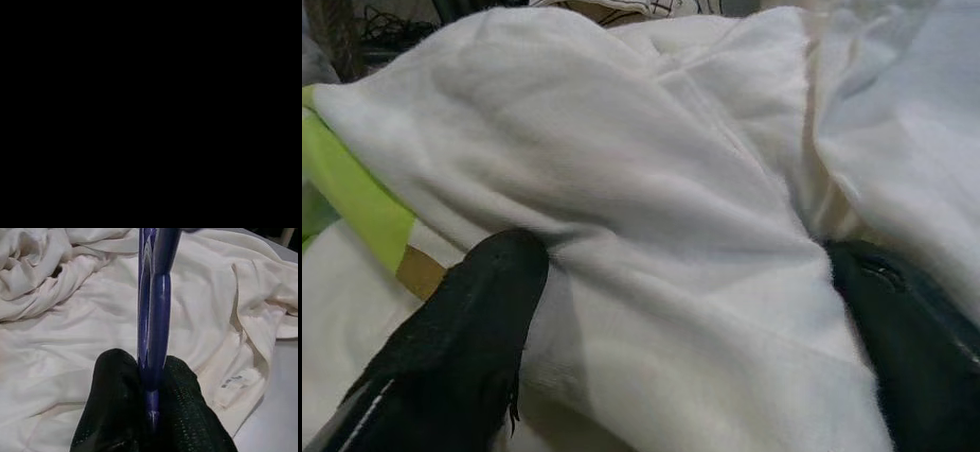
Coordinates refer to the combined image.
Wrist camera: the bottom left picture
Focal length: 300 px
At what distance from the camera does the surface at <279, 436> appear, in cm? It's 21.9 centimeters away.
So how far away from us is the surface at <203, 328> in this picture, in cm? 27.8 centimeters.
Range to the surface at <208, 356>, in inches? Estimated at 10.2 inches.
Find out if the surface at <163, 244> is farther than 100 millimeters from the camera No.
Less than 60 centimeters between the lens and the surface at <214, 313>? Yes.
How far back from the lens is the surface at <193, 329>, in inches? It's 10.9 inches away.
